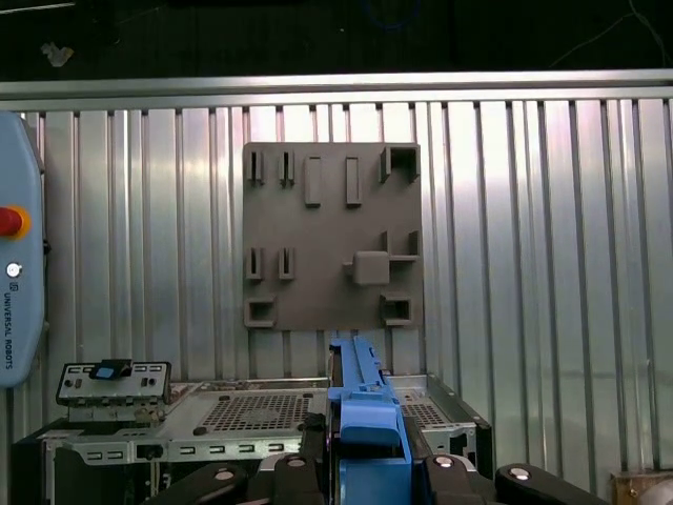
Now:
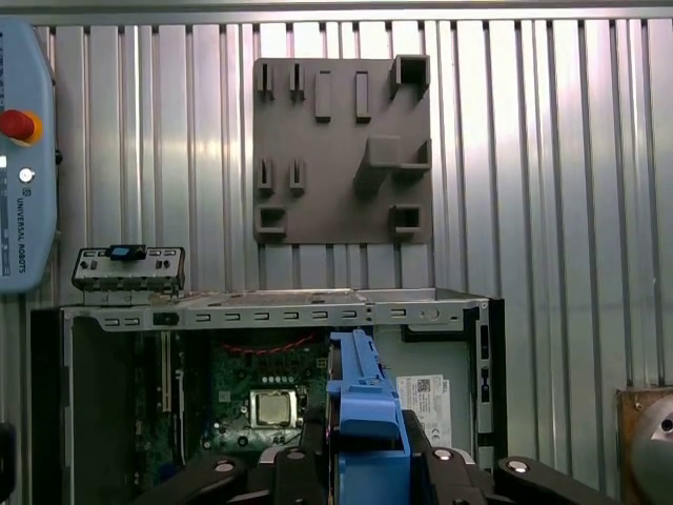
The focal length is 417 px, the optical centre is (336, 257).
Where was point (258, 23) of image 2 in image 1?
[247, 106]
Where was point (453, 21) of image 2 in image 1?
[444, 102]
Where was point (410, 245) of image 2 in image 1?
[401, 330]
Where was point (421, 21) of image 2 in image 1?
[411, 102]
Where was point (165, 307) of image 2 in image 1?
[150, 434]
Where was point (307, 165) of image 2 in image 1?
[297, 253]
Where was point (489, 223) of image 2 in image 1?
[481, 306]
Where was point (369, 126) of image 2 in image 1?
[359, 212]
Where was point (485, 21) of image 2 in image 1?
[476, 102]
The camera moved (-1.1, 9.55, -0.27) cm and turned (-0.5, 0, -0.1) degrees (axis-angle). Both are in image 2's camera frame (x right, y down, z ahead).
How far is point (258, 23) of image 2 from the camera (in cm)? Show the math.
Match in image 1: (247, 106)
Lens distortion: small
Corrected for the turn = (247, 106) rotated by (0.5, 0, 0.1) degrees = (247, 102)
Parallax in y = 102 − 23 = 79 px
Pixels from centre = 102 − 257 = -155 px
Depth = (focal length × move down − pixels from centre × move ahead) ÷ parallax = (417 × 9.55 − (-155) × (-0.27)) ÷ 79 = (3982.35 − 41.85) ÷ 79 = 3940.5 ÷ 79 = 49.9 cm
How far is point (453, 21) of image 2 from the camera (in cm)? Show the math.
Match in image 1: (444, 102)
Lens distortion: small
Corrected for the turn = (444, 102) rotated by (0.5, 0, 0.1) degrees = (445, 98)
Parallax in y = 98 − 21 = 77 px
Pixels from centre = 98 − 257 = -159 px
Depth = (focal length × move down − pixels from centre × move ahead) ÷ parallax = (417 × 9.55 − (-159) × (-0.27)) ÷ 77 = (3982.35 − 42.93) ÷ 77 = 3939.42 ÷ 77 = 51.2 cm
